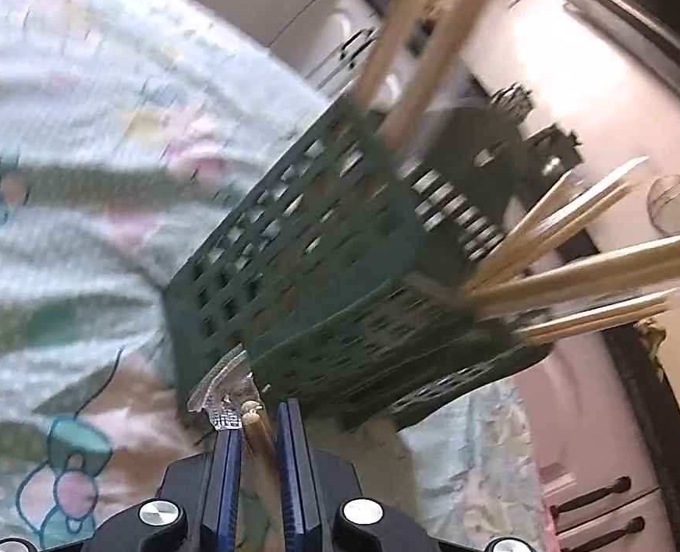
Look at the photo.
Prompt: I need to know: is point (x=72, y=235) over 12 inches from the camera?
a) Yes
b) No
Response: b) No

Prompt: I need to know: is point (x=378, y=182) over 4 inches from the camera?
a) No
b) Yes
Response: b) Yes

Prompt: I need to know: is point (x=352, y=456) over 5 inches from the camera?
a) Yes
b) No
Response: a) Yes

Prompt: I need to know: is point (x=121, y=339) over 3 inches from the camera?
a) Yes
b) No
Response: a) Yes

Prompt: I need to know: is point (x=555, y=223) over 4 inches from the camera?
a) No
b) Yes
Response: b) Yes

Prompt: I need to know: is point (x=617, y=479) over 10 inches from the camera?
a) No
b) Yes
Response: b) Yes

Prompt: Based on this photo, what's the distance between point (x=121, y=339) and point (x=617, y=479)?
a) 12.8 inches
b) 23.9 inches
Response: b) 23.9 inches

